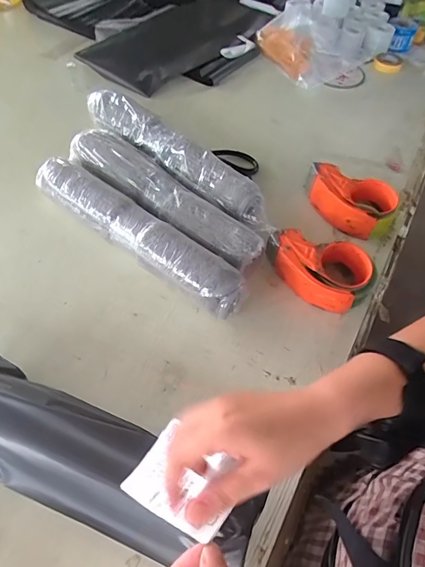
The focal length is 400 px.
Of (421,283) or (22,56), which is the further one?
(421,283)

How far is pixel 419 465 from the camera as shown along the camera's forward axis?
16.00 inches

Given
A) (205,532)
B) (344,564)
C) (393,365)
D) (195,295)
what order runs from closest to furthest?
(205,532)
(393,365)
(344,564)
(195,295)

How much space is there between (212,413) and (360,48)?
1.086 meters

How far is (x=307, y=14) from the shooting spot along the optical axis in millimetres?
1037

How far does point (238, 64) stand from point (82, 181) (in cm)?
62.3

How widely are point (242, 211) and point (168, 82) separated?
0.479 meters

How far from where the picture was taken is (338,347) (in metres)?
0.568

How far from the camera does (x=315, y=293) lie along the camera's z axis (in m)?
0.579

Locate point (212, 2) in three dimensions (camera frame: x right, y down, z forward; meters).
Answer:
(-0.001, -0.848, 1.210)

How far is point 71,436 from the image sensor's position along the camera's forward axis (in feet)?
1.364

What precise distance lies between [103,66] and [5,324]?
0.665m

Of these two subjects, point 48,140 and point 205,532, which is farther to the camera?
point 48,140

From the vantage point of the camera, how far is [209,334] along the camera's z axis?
0.566 metres

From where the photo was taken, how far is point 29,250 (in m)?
0.633

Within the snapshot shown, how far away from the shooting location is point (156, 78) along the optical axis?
928 millimetres

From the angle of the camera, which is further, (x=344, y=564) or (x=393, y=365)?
(x=344, y=564)

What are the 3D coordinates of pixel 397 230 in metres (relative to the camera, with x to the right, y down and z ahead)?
(0.326, -0.094, 0.708)

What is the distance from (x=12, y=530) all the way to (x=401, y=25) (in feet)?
4.554

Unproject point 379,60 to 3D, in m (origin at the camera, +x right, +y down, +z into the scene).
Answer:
(0.433, -0.578, 1.041)

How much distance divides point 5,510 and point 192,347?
28.1 cm

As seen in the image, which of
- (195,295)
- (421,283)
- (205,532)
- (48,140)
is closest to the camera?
(205,532)

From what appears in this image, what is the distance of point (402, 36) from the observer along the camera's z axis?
1.083 meters
